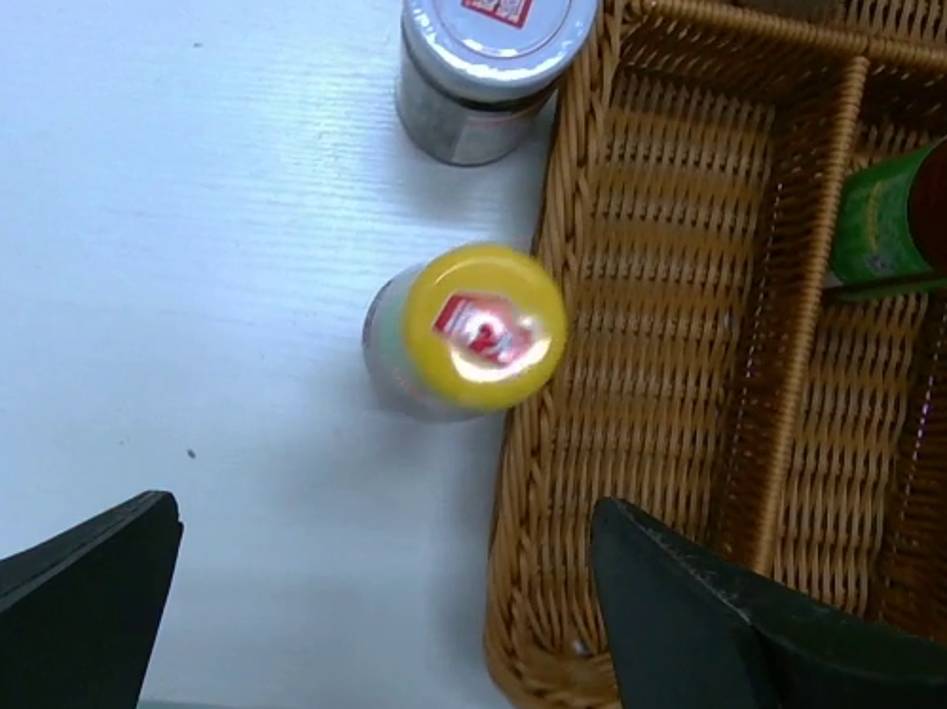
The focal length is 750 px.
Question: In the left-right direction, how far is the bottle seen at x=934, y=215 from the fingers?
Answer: right 175 mm

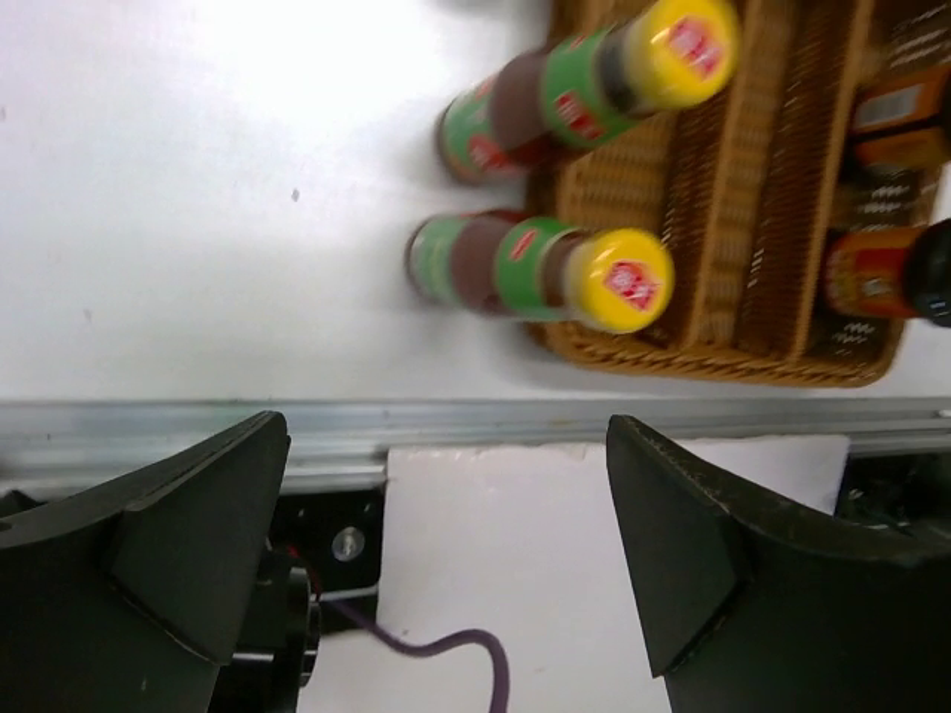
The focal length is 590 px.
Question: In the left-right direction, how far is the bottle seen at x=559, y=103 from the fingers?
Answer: right 40 mm

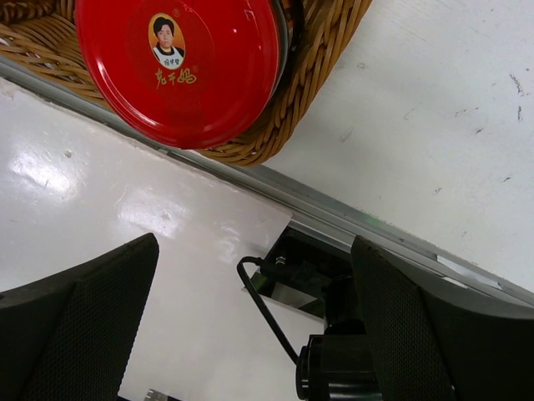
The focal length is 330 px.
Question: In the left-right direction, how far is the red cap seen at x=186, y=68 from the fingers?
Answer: left 19 mm

